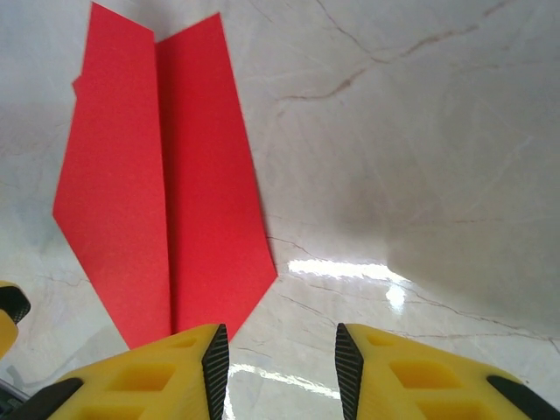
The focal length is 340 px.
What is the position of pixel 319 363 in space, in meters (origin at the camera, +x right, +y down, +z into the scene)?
(0.018, 0.061, 0.137)

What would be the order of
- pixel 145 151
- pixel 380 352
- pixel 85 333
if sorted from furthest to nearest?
pixel 85 333 > pixel 145 151 > pixel 380 352

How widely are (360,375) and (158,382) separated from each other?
4.1 centimetres

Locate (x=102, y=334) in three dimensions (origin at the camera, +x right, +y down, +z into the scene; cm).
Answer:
(-11.6, 8.3, 22.9)

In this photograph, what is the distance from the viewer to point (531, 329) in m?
0.093

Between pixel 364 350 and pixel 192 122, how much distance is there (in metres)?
0.102

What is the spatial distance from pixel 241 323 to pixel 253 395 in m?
0.042

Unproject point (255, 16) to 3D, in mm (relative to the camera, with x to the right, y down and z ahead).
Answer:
(-7, -61, 108)

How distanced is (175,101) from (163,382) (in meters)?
0.102

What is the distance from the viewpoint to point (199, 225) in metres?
0.146

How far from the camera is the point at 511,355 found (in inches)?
3.86

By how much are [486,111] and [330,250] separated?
0.061 metres

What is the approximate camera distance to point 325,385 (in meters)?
0.139

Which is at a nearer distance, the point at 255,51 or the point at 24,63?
the point at 255,51

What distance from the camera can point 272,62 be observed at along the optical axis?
10.9cm

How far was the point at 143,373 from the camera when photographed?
7.0 centimetres

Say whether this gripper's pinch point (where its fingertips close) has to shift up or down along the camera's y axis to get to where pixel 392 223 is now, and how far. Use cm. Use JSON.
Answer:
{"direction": "up", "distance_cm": 3.1}

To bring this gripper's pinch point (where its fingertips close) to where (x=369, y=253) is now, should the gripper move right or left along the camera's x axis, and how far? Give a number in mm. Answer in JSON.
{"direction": "right", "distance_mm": 29}

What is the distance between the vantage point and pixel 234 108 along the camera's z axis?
122 mm

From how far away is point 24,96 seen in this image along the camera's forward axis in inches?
7.53

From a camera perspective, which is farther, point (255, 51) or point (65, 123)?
point (65, 123)

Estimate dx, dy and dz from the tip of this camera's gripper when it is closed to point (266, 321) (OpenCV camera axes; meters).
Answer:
(-0.006, 0.012, 0.053)

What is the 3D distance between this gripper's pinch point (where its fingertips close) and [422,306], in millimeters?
47

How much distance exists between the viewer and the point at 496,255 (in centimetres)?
9.2

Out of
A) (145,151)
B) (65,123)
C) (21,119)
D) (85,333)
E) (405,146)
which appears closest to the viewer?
(405,146)
